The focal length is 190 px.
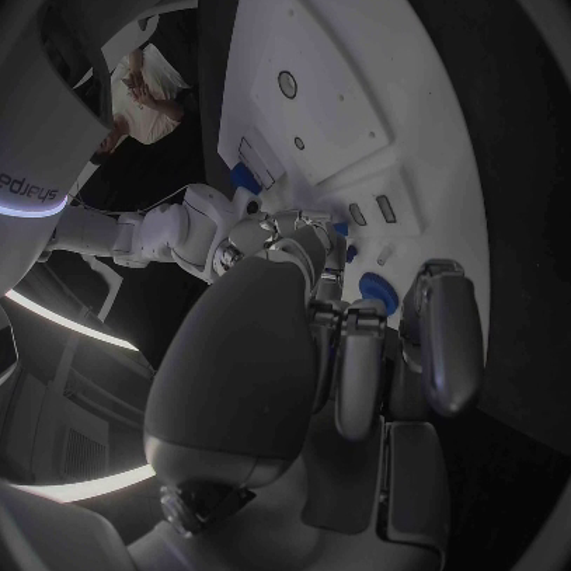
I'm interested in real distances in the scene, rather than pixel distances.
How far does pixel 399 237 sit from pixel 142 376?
2537mm

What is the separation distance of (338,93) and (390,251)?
5.21 inches

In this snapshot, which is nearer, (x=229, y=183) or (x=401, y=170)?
(x=401, y=170)

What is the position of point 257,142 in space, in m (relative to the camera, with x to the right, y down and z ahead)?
(-0.036, -0.146, 0.214)

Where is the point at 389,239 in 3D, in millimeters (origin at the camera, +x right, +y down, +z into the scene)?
(105, -37, 173)

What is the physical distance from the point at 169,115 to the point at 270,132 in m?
0.93

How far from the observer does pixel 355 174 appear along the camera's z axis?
0.15m

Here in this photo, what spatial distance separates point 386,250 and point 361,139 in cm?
9.7

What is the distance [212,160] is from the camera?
1.387 feet

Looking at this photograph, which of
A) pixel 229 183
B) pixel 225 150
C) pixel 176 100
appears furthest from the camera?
pixel 176 100

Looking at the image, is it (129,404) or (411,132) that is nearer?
(411,132)

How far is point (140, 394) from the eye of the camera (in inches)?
65.54

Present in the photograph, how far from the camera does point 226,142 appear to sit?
291 mm

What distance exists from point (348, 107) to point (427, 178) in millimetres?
69

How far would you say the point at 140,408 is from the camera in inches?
63.40

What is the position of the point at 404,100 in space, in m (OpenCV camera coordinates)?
(0.074, -0.091, 0.081)

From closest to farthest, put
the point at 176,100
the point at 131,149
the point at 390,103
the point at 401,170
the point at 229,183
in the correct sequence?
the point at 390,103 < the point at 401,170 < the point at 229,183 < the point at 176,100 < the point at 131,149

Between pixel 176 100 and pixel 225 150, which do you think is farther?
pixel 176 100

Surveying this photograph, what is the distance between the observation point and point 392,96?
0.279 ft

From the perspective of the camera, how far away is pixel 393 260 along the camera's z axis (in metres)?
0.19

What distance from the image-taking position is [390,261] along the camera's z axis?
191mm

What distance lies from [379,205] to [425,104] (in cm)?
7.9

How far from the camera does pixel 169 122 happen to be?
0.76 m
